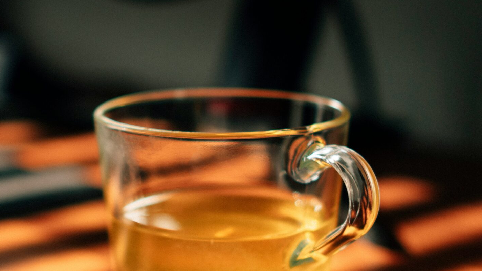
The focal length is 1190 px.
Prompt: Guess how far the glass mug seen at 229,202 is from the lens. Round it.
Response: Somewhere near 0.45 metres.

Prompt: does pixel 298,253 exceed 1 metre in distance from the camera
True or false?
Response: false

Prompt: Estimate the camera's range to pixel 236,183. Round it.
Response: Roughly 0.45 metres.

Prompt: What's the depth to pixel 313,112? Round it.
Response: That's 0.47 metres.

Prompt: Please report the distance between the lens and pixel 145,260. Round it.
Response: Estimated at 0.42 metres.

